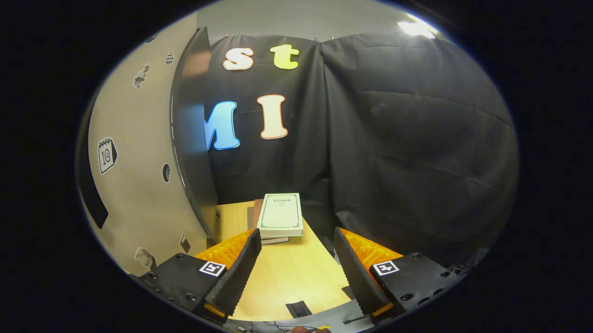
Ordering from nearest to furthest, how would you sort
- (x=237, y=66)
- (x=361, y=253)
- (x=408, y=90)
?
(x=361, y=253) < (x=408, y=90) < (x=237, y=66)

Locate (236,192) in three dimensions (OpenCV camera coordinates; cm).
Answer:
(-36.4, 15.5, 82.7)

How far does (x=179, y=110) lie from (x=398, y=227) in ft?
3.550

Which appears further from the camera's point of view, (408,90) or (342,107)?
(342,107)

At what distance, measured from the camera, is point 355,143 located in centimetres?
76.9

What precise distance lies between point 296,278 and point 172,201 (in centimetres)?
46.0

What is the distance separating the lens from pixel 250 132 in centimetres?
77.2

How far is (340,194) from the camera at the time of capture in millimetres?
837

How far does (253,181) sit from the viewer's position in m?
0.848

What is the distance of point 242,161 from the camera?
0.798m

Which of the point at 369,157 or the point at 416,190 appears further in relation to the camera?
the point at 369,157

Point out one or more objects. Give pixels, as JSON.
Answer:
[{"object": "open door", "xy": [139, 157]}]

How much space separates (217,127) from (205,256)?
0.770 meters

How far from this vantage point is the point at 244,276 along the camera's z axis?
3.09 inches

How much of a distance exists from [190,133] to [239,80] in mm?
548

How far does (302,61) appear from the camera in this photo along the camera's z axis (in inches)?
29.19

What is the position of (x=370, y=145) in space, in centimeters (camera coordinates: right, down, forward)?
(39.2, -14.8, 71.3)

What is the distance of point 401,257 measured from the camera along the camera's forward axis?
2.56 inches
